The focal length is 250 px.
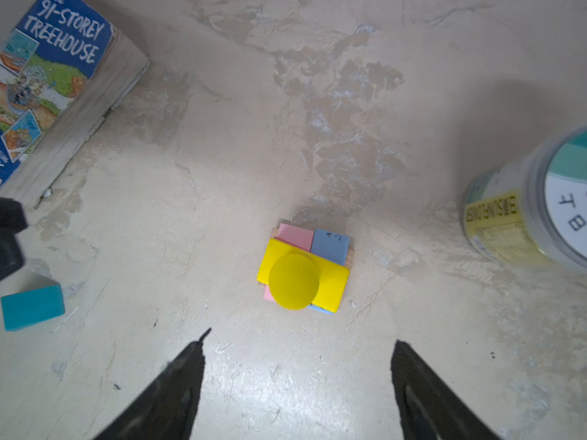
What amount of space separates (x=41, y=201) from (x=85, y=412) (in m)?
0.206

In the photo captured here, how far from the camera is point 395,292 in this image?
0.746ft

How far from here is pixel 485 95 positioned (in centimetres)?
23.3

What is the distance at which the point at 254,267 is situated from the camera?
0.799 ft

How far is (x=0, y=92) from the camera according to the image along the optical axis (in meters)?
0.262

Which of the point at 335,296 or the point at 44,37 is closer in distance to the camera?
the point at 335,296

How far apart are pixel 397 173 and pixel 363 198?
0.038m

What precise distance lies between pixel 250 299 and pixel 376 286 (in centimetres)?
11.7

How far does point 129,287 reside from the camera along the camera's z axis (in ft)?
0.839

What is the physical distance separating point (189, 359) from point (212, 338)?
0.572 ft

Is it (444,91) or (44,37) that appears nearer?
(444,91)

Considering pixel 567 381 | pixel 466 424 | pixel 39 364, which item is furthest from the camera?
pixel 39 364

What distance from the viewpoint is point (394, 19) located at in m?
0.250

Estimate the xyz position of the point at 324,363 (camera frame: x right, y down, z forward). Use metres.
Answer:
(0.028, 0.120, 0.229)

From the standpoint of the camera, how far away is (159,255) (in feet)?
0.837

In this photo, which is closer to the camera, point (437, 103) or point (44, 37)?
point (437, 103)

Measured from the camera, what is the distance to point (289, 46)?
260 millimetres

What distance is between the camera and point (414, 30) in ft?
0.810

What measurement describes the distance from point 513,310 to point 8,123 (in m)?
0.497

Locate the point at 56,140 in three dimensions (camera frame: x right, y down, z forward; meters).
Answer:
(-0.228, -0.072, 0.248)

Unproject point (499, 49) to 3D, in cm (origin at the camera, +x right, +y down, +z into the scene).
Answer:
(19.6, -15.2, 23.6)

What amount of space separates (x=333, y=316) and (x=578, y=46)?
0.325 m

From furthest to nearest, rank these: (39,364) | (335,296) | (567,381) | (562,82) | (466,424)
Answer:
(39,364) → (562,82) → (567,381) → (335,296) → (466,424)
